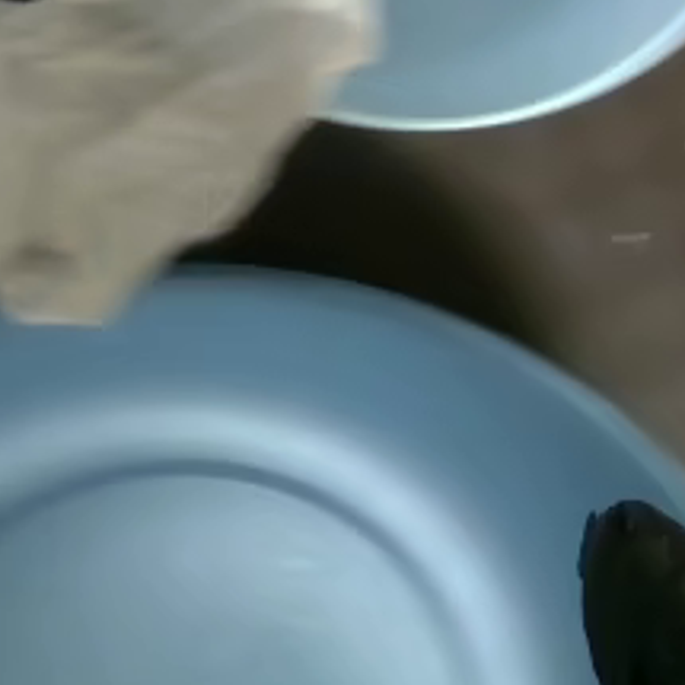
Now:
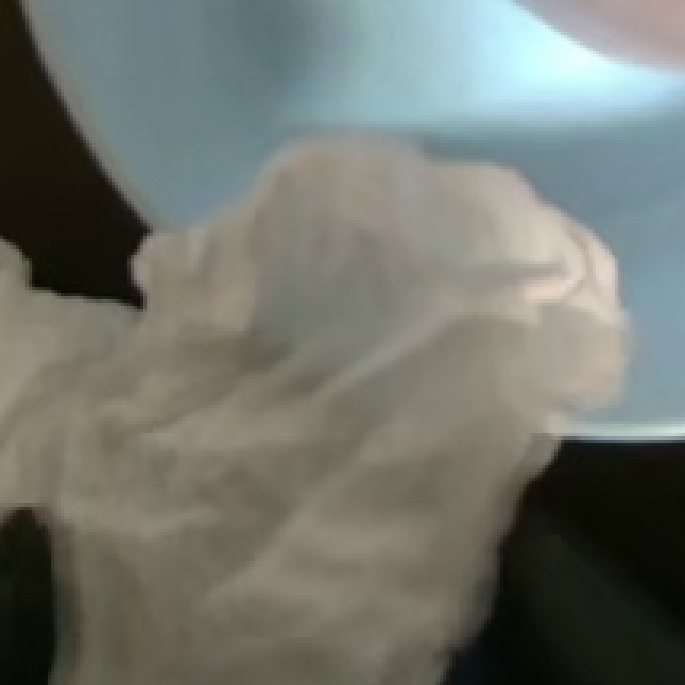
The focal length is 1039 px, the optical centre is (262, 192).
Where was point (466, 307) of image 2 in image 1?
[275, 2]
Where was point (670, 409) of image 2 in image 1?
[385, 110]
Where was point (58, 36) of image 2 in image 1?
out of view
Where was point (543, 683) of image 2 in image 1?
on the gripper
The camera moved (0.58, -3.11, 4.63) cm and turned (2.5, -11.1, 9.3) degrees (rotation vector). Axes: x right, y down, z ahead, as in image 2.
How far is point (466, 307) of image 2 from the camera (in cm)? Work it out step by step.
In image 1: (275, 2)
Lens distortion: small
Corrected for the turn = (275, 2) rotated by (-2.5, 11.1, -9.3) degrees = (450, 29)
Shift in y = 29 − 307 = -278 px
Pixels from centre = 29 − 192 = -163 px
Depth = (focal length × move down − pixels from centre × move ahead) ÷ shift = (1039 × (-3.11) − (-163) × 4.63) ÷ (-278) = (-3231.29 − (-754.69)) ÷ (-278) = -2476.6 ÷ (-278) = 8.9 cm
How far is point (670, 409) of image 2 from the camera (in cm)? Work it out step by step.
In image 1: (385, 110)
Lens distortion: small
Corrected for the turn = (385, 110) rotated by (-2.5, 11.1, -9.3) degrees = (583, 117)
Shift in y = 117 − 409 = -292 px
Pixels from centre = 117 − 192 = -75 px
Depth = (focal length × move down − pixels from centre × move ahead) ÷ shift = (1039 × (-3.11) − (-75) × 4.63) ÷ (-292) = (-3231.29 − (-347.25)) ÷ (-292) = -2884.04 ÷ (-292) = 9.9 cm
